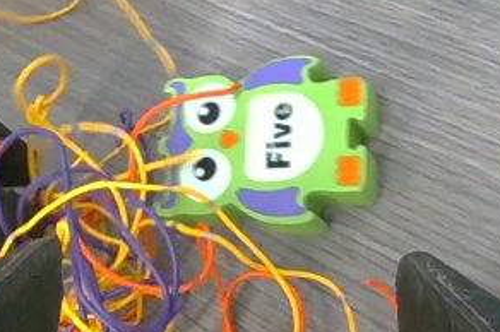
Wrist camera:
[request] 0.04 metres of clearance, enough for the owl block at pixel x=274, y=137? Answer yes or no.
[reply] no
